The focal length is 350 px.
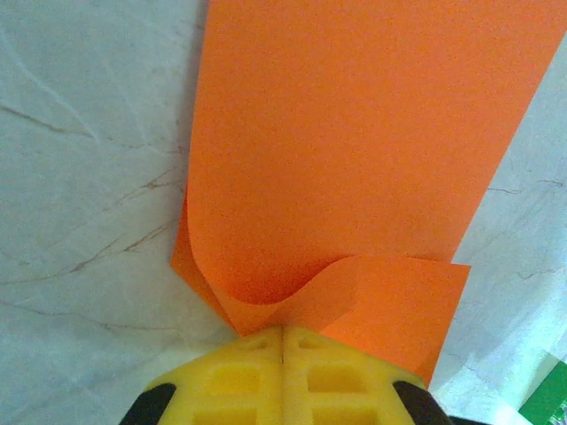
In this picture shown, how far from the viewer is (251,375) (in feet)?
0.23

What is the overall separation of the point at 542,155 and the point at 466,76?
6.8cm

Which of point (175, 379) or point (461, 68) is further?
point (461, 68)

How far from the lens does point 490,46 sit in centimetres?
8.9

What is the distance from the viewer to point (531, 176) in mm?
133

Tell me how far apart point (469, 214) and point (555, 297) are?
0.543 feet

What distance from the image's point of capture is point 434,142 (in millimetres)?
92

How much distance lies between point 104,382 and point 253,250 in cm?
4.1

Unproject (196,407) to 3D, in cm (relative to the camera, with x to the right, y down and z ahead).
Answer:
(-1.4, 3.2, 5.7)

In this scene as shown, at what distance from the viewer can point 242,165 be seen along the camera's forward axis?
6.5cm

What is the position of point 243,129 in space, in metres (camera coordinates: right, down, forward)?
(-0.006, -0.015, 0.062)

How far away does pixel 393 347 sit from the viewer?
0.402 feet

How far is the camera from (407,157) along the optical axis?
0.09 meters

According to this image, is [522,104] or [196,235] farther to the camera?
[522,104]

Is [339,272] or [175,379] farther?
[339,272]

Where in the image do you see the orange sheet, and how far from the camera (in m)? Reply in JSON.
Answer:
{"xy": [354, 150], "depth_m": 0.079}

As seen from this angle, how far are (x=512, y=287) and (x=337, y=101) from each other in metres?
0.16

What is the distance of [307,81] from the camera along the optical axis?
0.07 metres
